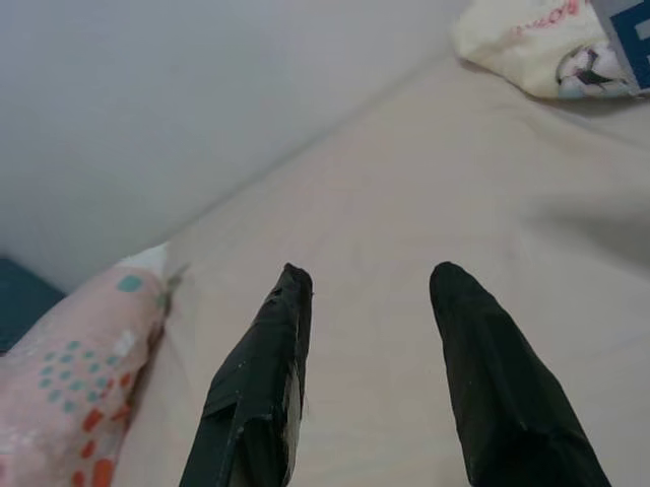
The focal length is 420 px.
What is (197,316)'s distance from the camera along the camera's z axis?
688mm

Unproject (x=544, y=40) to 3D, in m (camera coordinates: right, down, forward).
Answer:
(0.277, -0.261, 0.525)

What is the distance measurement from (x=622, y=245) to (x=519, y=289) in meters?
0.085

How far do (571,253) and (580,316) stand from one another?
0.212 feet

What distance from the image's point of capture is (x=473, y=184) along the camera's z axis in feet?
1.650

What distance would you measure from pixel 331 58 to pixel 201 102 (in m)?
0.290

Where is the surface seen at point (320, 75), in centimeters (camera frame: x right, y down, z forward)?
(-1.4, -35.4, 87.0)

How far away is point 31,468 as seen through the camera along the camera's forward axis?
46.2 cm

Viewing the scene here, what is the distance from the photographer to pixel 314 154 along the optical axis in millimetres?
875

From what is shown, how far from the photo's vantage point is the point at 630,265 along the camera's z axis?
320mm

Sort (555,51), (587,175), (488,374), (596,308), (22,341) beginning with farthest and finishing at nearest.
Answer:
1. (22,341)
2. (555,51)
3. (587,175)
4. (596,308)
5. (488,374)

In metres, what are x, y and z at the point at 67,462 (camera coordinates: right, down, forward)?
(-0.307, 0.257, 0.492)

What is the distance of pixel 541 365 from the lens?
7.0cm

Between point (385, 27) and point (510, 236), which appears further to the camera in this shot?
point (385, 27)

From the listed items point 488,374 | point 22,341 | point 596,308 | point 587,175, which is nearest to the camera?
point 488,374

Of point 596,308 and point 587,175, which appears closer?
point 596,308

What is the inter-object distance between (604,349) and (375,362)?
0.629ft

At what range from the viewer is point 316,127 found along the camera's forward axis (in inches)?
36.51

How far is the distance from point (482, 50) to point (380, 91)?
270 millimetres

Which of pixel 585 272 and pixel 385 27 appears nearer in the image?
pixel 585 272

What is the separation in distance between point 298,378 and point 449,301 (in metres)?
0.037

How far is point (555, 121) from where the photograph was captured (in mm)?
487

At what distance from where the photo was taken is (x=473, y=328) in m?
0.077
